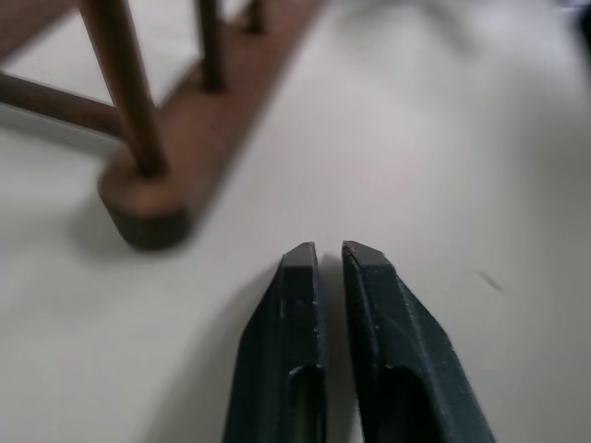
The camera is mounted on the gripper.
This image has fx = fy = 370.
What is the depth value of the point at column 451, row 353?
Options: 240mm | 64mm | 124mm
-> 64mm
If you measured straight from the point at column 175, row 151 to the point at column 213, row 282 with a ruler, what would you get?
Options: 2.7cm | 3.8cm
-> 3.8cm
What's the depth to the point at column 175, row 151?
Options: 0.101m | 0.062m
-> 0.101m
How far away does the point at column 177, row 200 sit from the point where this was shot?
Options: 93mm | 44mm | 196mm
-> 93mm
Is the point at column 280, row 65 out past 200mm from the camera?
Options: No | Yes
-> No
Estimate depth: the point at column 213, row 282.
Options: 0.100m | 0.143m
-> 0.100m
